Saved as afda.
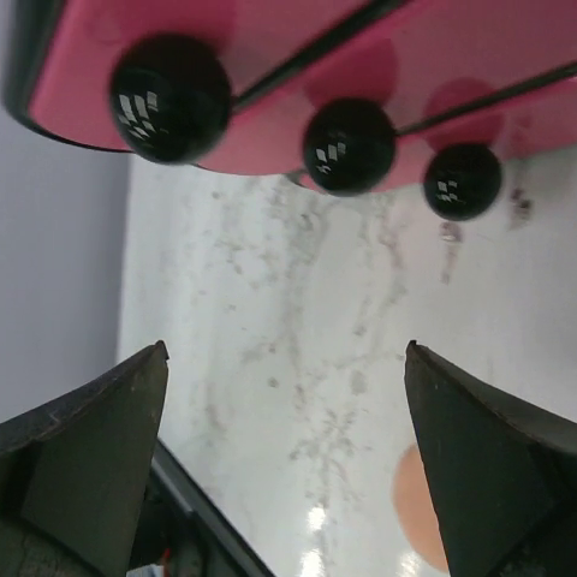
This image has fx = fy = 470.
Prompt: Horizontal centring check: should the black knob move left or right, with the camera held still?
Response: right

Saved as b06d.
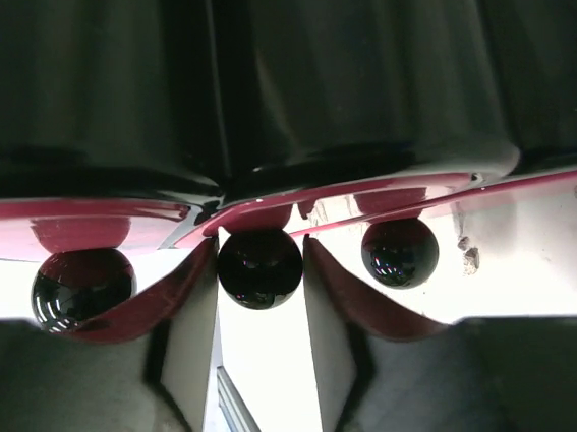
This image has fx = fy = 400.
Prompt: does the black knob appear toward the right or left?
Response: right

